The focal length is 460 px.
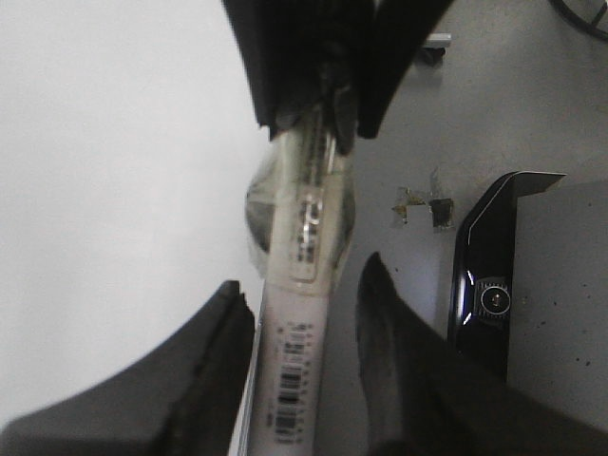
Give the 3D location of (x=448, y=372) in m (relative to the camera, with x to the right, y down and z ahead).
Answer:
(0.023, 0.026, 0.074)

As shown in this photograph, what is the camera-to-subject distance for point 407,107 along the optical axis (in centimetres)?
109.3

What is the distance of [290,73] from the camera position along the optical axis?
102mm

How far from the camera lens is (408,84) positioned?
43.53 inches

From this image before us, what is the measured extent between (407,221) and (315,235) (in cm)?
96.5

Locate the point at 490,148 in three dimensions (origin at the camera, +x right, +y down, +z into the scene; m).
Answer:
(0.406, -0.127, 1.023)

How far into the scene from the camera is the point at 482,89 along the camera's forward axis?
1.058 metres

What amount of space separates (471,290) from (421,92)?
47.3cm

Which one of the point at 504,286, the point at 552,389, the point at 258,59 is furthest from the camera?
the point at 504,286

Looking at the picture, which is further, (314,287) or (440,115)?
(440,115)

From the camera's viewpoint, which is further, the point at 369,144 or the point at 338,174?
the point at 369,144

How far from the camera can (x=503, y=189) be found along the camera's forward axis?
0.895m

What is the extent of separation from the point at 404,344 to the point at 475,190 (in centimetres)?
99.7

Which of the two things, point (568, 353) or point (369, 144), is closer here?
point (568, 353)

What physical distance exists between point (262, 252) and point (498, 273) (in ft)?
2.730

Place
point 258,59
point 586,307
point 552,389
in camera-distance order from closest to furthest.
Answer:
point 258,59 → point 586,307 → point 552,389

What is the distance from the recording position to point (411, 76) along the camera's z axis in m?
1.108

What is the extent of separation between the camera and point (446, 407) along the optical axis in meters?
0.064

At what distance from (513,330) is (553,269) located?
15.2 centimetres

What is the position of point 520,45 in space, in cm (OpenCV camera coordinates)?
(48.5, -36.5, 105.9)

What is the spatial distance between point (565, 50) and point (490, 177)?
1.074ft

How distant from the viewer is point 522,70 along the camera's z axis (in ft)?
3.430

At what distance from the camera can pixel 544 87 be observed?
1.024m
